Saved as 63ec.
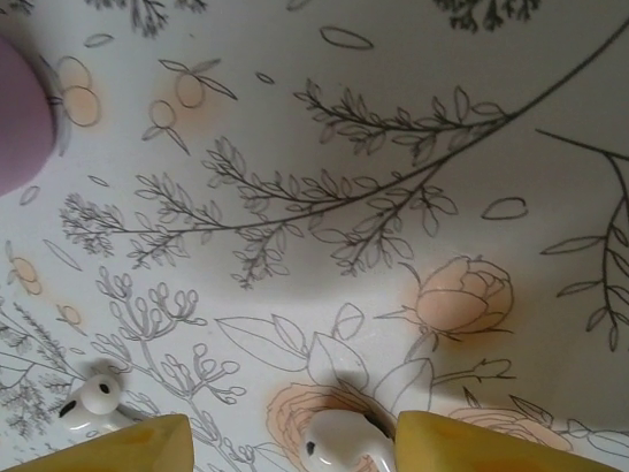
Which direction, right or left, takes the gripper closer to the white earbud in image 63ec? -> left
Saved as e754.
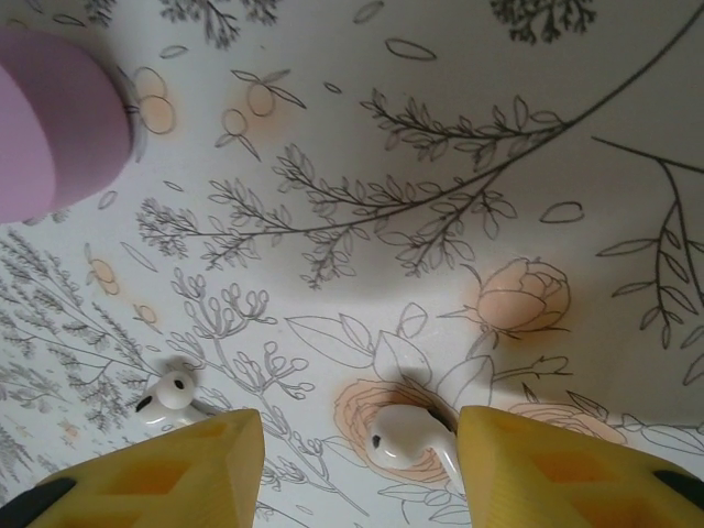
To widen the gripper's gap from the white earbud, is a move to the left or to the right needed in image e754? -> right
